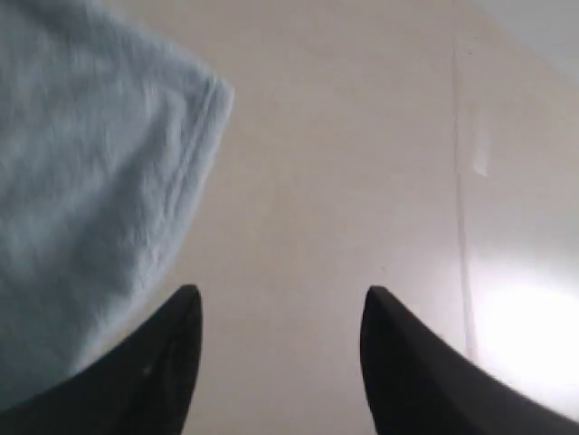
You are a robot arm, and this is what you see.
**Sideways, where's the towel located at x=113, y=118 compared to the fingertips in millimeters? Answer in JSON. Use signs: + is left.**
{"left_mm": 103}

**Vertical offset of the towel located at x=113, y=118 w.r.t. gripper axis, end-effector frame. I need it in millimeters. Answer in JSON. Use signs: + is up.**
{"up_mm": 22}

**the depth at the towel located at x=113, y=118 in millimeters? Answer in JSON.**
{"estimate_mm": 270}

